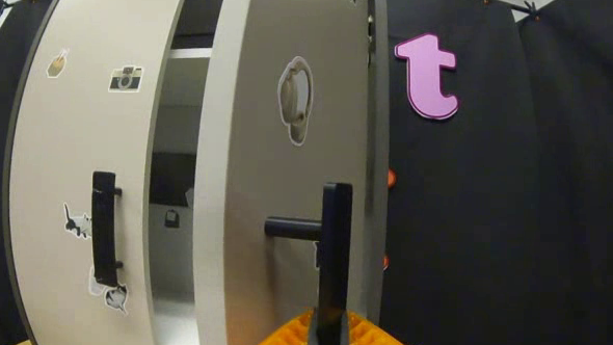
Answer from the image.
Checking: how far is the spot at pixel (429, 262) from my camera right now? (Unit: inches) I'd estimate 29.4 in.
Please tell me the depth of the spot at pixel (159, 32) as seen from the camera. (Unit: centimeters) It's roughly 29.2 cm from the lens.
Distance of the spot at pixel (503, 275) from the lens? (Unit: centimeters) 73.4 cm, roughly.
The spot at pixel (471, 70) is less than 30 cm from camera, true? no
